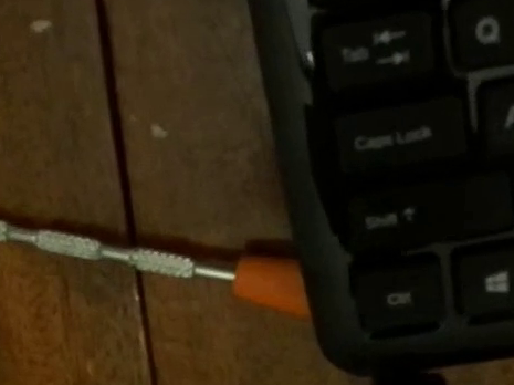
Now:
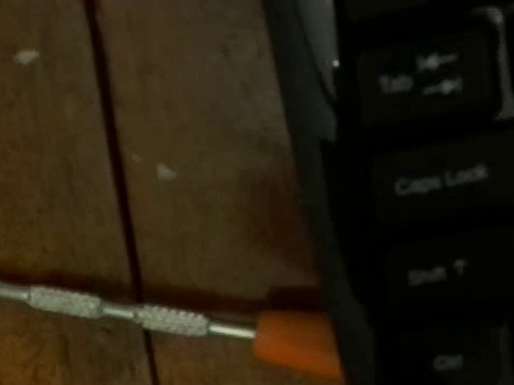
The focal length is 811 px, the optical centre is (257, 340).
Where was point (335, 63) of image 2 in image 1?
[308, 37]
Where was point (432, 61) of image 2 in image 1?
[385, 36]
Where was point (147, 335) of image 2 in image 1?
[139, 277]
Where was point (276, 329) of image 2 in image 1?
[253, 272]
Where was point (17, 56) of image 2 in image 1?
[31, 26]
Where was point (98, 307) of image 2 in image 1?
[98, 249]
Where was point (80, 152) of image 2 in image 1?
[84, 112]
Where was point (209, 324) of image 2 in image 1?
[195, 267]
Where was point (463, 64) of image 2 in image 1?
[410, 40]
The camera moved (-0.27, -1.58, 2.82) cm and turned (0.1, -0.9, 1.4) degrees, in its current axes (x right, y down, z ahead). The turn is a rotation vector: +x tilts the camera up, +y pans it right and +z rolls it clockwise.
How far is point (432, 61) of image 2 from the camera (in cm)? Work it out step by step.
Match in image 1: (385, 36)
Lens distortion: small
Without the rotation = (385, 36) rotated by (-0.1, 0.9, -1.4) degrees = (391, 34)
Disparity in x = 391 − 432 = -41 px
Pixels from centre = 391 − 257 = 134 px
Depth = (focal length × move right − pixels from centre × move ahead) / disparity = (811 × (-0.27) − 134 × 2.82) / (-41) = (-218.97 − 377.88) / (-41) = -596.85 / (-41) = 14.6 cm
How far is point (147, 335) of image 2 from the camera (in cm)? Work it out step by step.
Match in image 1: (139, 277)
Lens distortion: small
Without the rotation = (139, 277) rotated by (-0.1, 0.9, -1.4) degrees = (151, 281)
Disparity in y = 281 − 335 = -54 px
Pixels from centre = 281 − 340 = -59 px
Depth = (focal length × move down − pixels from centre × move ahead) / disparity = (811 × (-1.58) − (-59) × 2.82) / (-54) = (-1281.38 − (-166.38)) / (-54) = -1115 / (-54) = 20.6 cm
